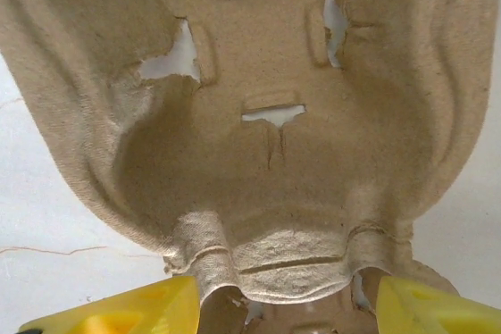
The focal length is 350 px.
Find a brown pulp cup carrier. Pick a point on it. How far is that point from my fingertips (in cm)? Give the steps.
Where the fingertips would meet: at (289, 294), depth ≈ 9.4 cm
Brown pulp cup carrier: at (284, 212), depth ≈ 9.0 cm
Ahead = object depth - fingertip depth = 9.0 - 9.4 = -0.4 cm
Right of the fingertips ≈ -0.1 cm
Down from the fingertips ≈ -2.2 cm
Straight-line distance = √(ahead² + right² + down²) = √((-0.4)² + (-0.1)² + (-2.2)²) = 2.2 cm
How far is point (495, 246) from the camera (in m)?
0.149
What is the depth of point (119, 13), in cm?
8.7
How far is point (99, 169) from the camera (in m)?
0.080
